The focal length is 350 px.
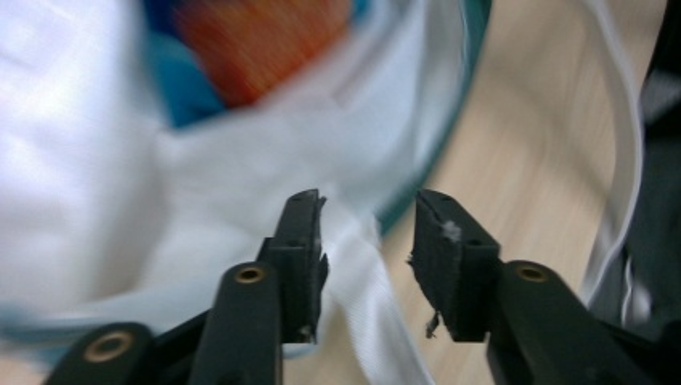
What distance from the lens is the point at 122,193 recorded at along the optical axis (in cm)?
15.6

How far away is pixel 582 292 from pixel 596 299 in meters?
0.06

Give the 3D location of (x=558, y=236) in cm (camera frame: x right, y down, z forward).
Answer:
(13.1, 2.7, 20.6)

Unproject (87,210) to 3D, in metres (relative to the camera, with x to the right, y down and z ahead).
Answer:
(-0.108, 0.008, 0.148)

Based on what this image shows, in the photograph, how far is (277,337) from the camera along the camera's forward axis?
54mm

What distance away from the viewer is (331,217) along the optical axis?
0.585ft

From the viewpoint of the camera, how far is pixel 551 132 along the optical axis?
0.24m

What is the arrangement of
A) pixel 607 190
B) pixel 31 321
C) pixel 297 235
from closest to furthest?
pixel 297 235 → pixel 31 321 → pixel 607 190

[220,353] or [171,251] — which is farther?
[171,251]

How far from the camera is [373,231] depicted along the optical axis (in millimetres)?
184

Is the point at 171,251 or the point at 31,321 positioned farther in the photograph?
the point at 171,251

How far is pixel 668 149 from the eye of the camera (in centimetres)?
27.7

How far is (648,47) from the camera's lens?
300mm

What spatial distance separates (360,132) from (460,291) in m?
0.14

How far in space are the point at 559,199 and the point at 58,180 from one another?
0.27 m

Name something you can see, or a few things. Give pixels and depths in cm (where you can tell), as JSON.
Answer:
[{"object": "white strap", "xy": [365, 281], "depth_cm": 16.9}, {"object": "pouch", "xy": [256, 48]}]

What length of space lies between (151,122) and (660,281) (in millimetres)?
338

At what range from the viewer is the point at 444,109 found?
0.739 ft
